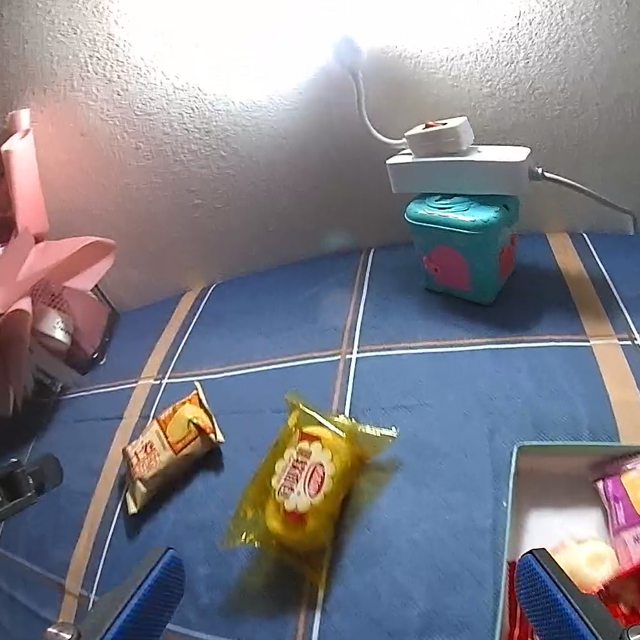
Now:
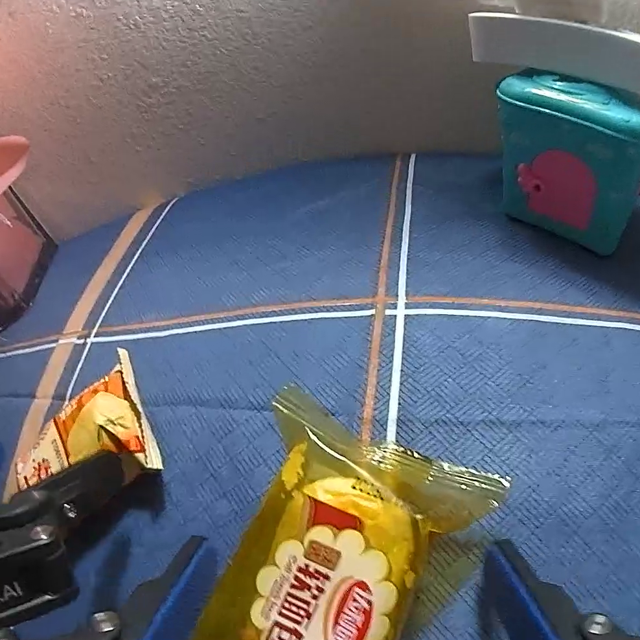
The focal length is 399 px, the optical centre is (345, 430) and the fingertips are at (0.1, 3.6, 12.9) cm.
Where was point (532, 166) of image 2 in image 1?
[430, 257]
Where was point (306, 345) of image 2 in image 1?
[302, 377]
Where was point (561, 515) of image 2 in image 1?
[435, 449]
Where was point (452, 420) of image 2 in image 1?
[378, 407]
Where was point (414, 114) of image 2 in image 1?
[372, 220]
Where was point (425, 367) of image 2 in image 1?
[365, 383]
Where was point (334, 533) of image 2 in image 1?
[309, 444]
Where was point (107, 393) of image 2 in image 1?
[191, 404]
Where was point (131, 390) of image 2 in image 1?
[204, 403]
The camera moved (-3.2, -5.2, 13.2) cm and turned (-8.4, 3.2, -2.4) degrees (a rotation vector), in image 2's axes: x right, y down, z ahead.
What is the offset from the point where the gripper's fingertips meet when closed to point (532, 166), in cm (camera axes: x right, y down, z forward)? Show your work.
Same point in image 1: (430, 257)
Lens distortion: too large to triangulate
Depth ≈ 14.8 cm
Right of the camera ≈ 9.1 cm
Down from the camera ≈ -12.9 cm
Offset = (right, down, depth) - fingertips = (9.1, -12.9, 14.8) - (0.1, 3.6, 12.9) = (9.0, -16.5, 1.9) cm
Would the fingertips close on that exact spot? no
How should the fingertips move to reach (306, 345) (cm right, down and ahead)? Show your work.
Same point in image 1: (302, 377)
Lens distortion: small
Without the rotation = (302, 377) rotated by (8.4, -3.2, 2.4) degrees = (281, 313)
Parallax in y = 313 - 345 = -32 px
Pixels from centre = 313 - 430 = -117 px
Depth = (focal length × move down - pixels from centre × move ahead) / parallax = (399 × (-5.2) - (-117) × 13.2) / (-32) = (-2074.8 - (-1544.4)) / (-32) = -530.4 / (-32) = 16.6 cm
Right of the camera = (x - centre x) × depth / focal length = (306 - 345) × 16.6 / 399 = -1.6 cm
Down from the camera = (y - centre y) × depth / focal length = (345 - 430) × 16.6 / 399 = -3.5 cm
Offset = (right, down, depth) - fingertips = (-1.6, -3.5, 16.6) - (0.1, 3.6, 12.9) = (-1.7, -7.1, 3.7) cm
Would the fingertips close on that exact spot? no
